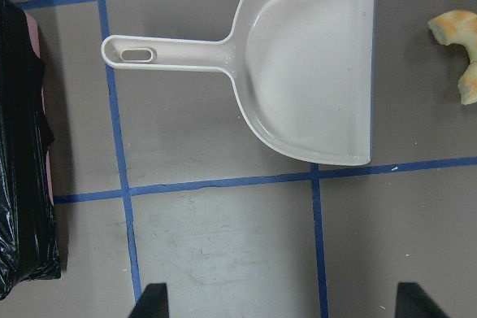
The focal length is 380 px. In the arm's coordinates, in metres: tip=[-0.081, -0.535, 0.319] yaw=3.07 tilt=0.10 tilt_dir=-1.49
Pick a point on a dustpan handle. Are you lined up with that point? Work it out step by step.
Dustpan handle: pixel (123, 52)
Where the gripper would land: (274, 198)
Error right in the image ≈ -0.151 m
Error up in the image ≈ 0.158 m
Image right, in the arm's axes = (cos(yaw), sin(yaw)) = (cos(3.07), sin(3.07)) = (-0.997, 0.072)
Image up, in the arm's axes = (-sin(yaw), cos(yaw)) = (-0.072, -0.997)
Move = error right × image right + error up × image up = -0.151 × (-0.997, 0.072) + 0.158 × (-0.072, -0.997) = (0.139, -0.168) m
New position = tip + move = (-0.081, -0.535) + (0.139, -0.168) = (0.058, -0.703) m
Length of the move = √(0.139² + (-0.168)²) = 0.218 m
Lined up (within 0.02 m)? 0.218 ≥ 0.02, so no
